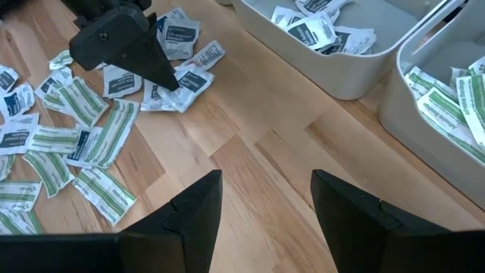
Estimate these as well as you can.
To reach the grey trays located at (342, 68), the hand has to go right.
In the pointing direction, the distance still to close between the jaws and the grey trays located at (342, 68) is 10 cm.
The up/down offset of the grey trays located at (342, 68) from the tool axis, in the gripper frame, is 4 cm up.
